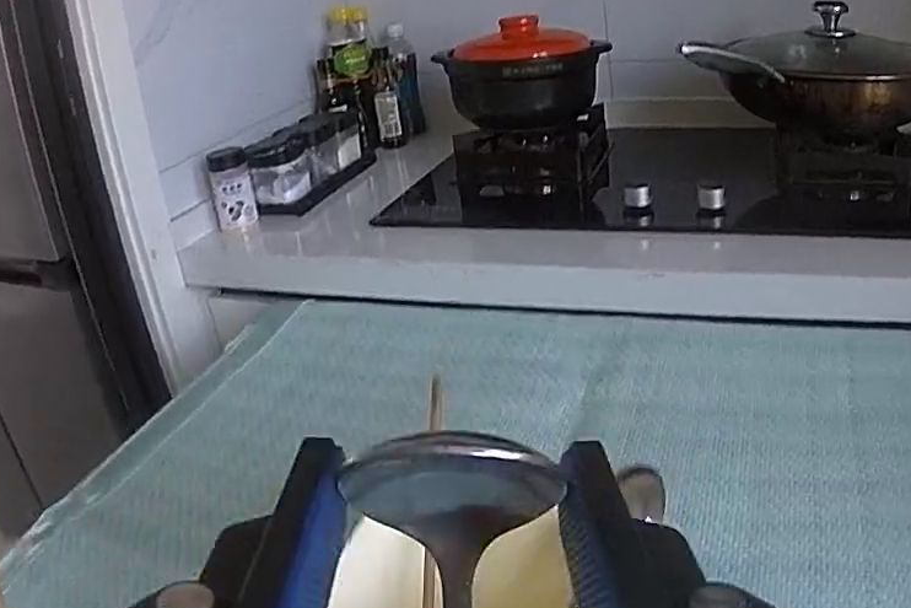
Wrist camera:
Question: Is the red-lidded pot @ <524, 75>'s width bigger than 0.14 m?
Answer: yes

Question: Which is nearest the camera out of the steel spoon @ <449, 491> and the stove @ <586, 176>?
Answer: It looks like the steel spoon is nearer.

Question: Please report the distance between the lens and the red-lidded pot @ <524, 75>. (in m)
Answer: 0.952 m, roughly.

